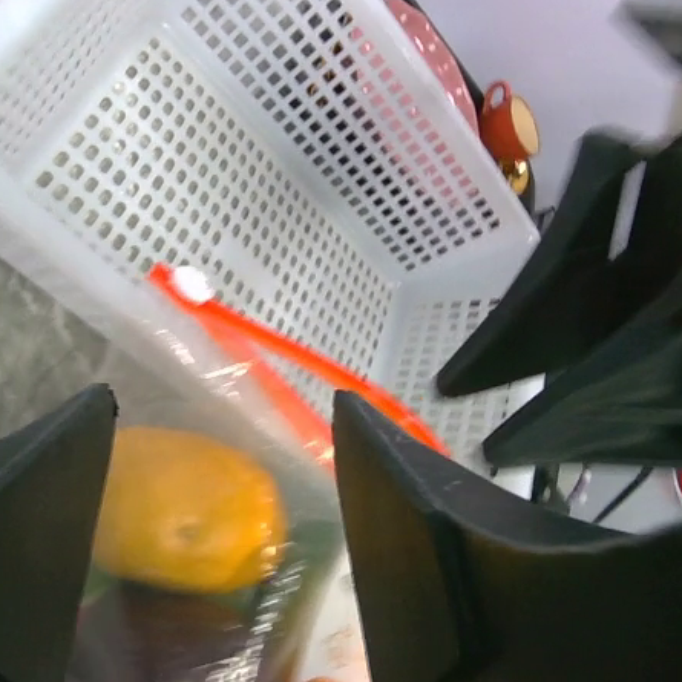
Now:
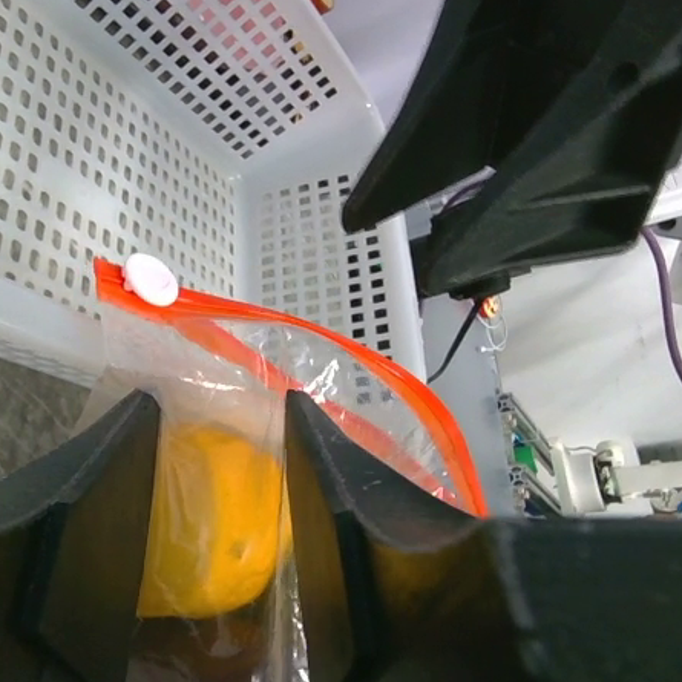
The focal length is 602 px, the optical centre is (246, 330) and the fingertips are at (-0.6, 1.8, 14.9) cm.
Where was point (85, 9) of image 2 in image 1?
[289, 135]
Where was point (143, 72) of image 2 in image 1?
[327, 186]
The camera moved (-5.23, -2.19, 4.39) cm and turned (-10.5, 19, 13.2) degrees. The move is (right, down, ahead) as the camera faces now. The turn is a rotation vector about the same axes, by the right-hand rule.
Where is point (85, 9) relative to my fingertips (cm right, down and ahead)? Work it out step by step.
Match in image 1: (289, 135)
Lens distortion: small
Without the rotation = (289, 135) rotated by (10.5, -19, -13.2) degrees = (15, 10)
Shift in x = 15 - 85 = -70 px
Pixels from centre = 15 - 246 = -231 px
Depth = (focal length * move right - pixels from centre * move ahead) / shift = (602 * (-5.23) - (-231) * 4.39) / (-70) = (-3148.46 - (-1014.09)) / (-70) = -2134.37 / (-70) = 30.5 cm
Right of the camera ≈ -8.3 cm
Down from the camera ≈ -16.4 cm
From the fingertips = (right, down, depth) - fingertips = (-8.3, -16.4, 30.5) - (-0.6, 1.8, 14.9) = (-7.7, -18.2, 15.6) cm
Would closing now pinch that exact spot? no
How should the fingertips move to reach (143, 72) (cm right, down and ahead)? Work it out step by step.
Match in image 1: (327, 186)
Lens distortion: small
Without the rotation = (327, 186) rotated by (10.5, -19, -13.2) degrees = (73, 66)
Shift in x = 73 - 143 = -70 px
Pixels from centre = 73 - 246 = -173 px
Depth = (focal length * move right - pixels from centre * move ahead) / shift = (602 * (-5.23) - (-173) * 4.39) / (-70) = (-3148.46 - (-759.47)) / (-70) = -2388.99 / (-70) = 34.1 cm
Right of the camera = (x - centre x) * depth / focal length = (143 - 246) * 34.1 / 602 = -5.8 cm
Down from the camera = (y - centre y) * depth / focal length = (72 - 330) * 34.1 / 602 = -14.6 cm
From the fingertips = (right, down, depth) - fingertips = (-5.8, -14.6, 34.1) - (-0.6, 1.8, 14.9) = (-5.2, -16.4, 19.2) cm
Would closing now pinch that exact spot? no
